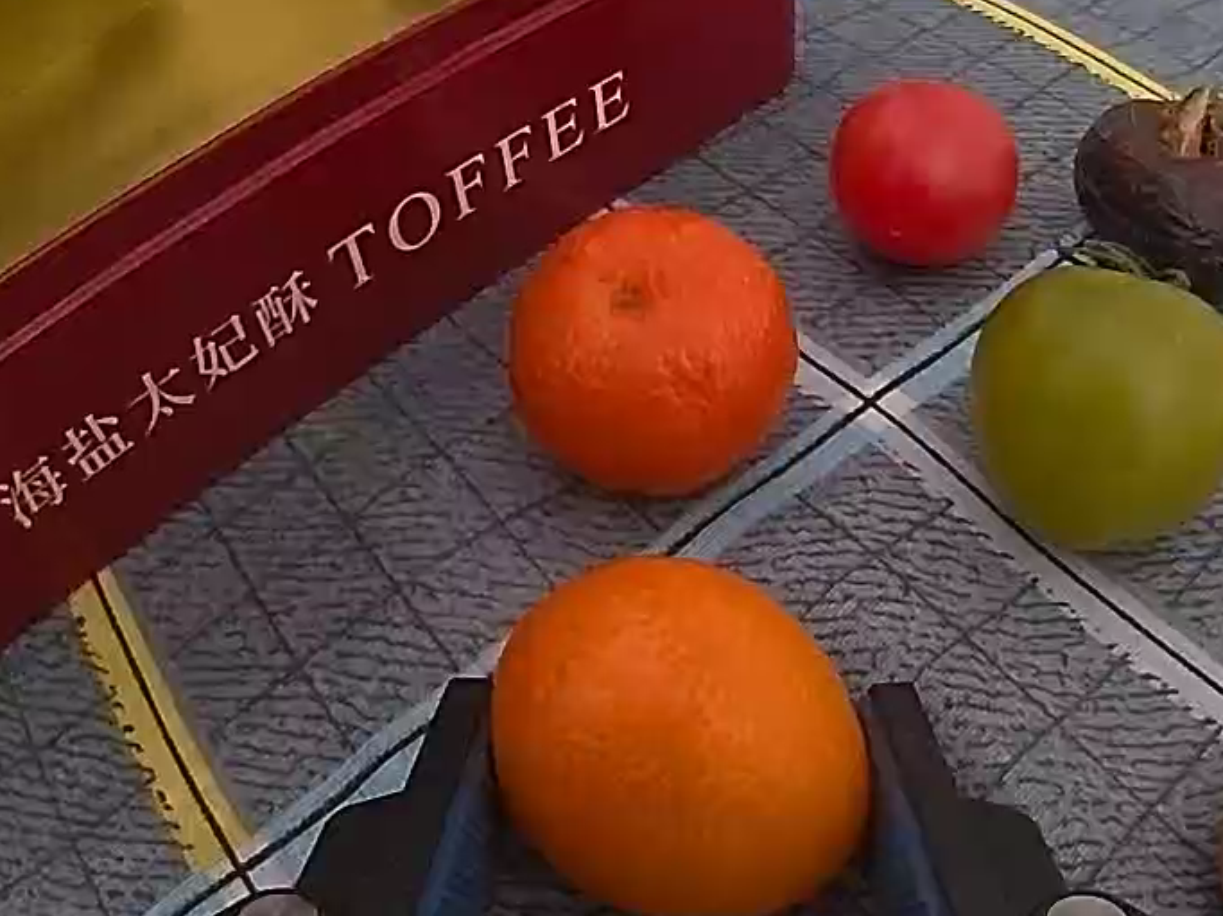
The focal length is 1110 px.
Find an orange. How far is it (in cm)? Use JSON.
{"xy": [675, 743], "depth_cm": 9.9}
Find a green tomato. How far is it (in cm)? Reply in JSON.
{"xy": [1114, 395], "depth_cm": 12.6}
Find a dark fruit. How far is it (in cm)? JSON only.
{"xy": [1184, 183], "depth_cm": 16.1}
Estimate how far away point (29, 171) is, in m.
0.231
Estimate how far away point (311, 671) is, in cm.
14.0
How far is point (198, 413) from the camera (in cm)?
15.4
